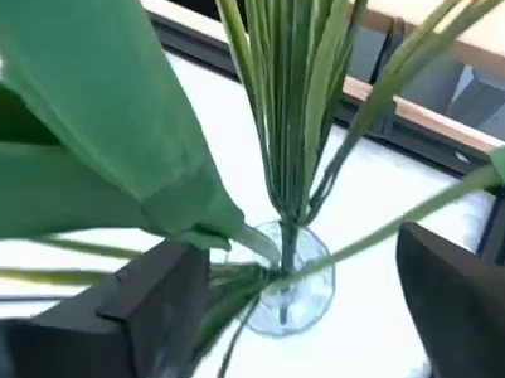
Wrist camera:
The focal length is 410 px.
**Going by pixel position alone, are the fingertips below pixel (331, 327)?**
No.

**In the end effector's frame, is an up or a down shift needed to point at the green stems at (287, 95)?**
Up.

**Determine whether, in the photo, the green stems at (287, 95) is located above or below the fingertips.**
Above.

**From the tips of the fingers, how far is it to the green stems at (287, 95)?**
49 mm.

